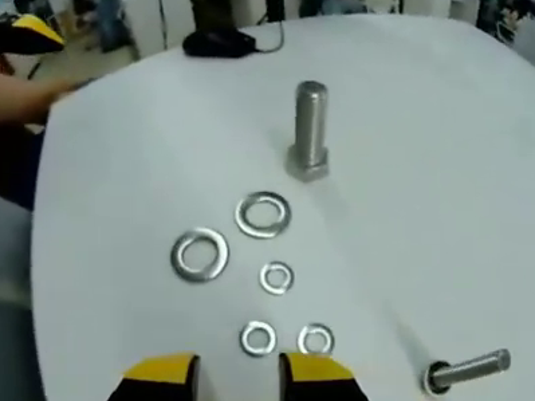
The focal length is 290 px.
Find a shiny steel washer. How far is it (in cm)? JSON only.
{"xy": [207, 274], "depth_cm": 16.5}
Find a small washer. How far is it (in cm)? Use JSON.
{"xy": [254, 325], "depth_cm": 14.5}
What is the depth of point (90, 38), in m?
3.201
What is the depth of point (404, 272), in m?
0.145
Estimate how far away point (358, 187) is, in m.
0.184
